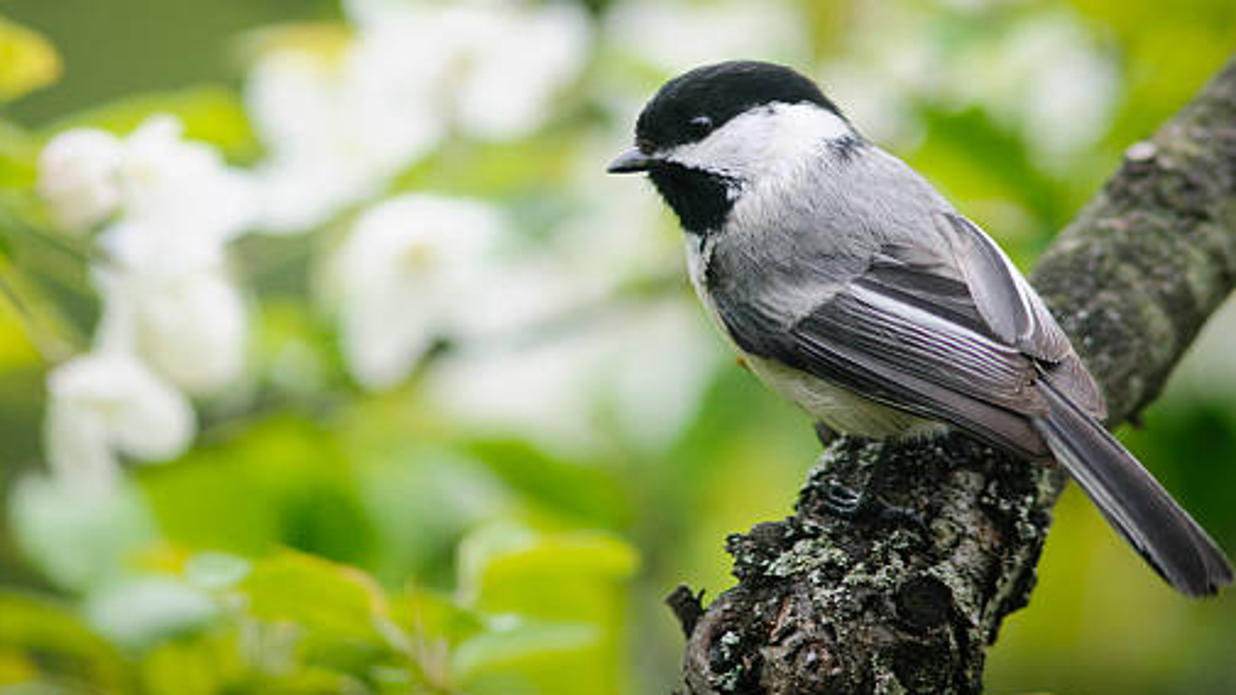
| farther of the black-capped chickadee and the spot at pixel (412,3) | The spot at pixel (412,3) |
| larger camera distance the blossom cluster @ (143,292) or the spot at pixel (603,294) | The spot at pixel (603,294) |
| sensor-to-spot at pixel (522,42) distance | 17.6 inches |
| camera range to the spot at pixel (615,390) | 18.4 inches |
